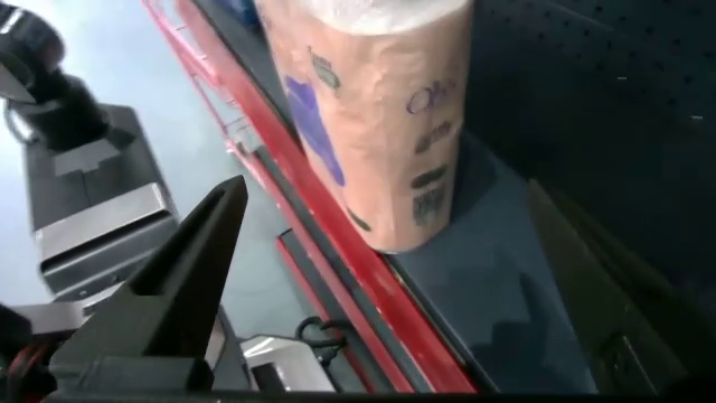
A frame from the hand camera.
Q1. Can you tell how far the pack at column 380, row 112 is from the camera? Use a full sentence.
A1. From where the picture was taken, the pack at column 380, row 112 is about 17 cm away.

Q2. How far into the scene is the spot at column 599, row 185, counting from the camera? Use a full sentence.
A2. Measured from the camera, the spot at column 599, row 185 is 30 cm away.

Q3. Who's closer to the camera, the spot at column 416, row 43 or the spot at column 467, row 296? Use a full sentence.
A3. In the depth comparison of the spot at column 416, row 43 and the spot at column 467, row 296, the closer one is the spot at column 416, row 43.

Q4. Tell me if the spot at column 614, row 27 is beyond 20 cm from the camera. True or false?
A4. true

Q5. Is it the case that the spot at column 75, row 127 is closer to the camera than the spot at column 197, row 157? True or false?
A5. true

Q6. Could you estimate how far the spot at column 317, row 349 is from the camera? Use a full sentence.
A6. Seen from the camera, the spot at column 317, row 349 lies at a depth of 101 cm.

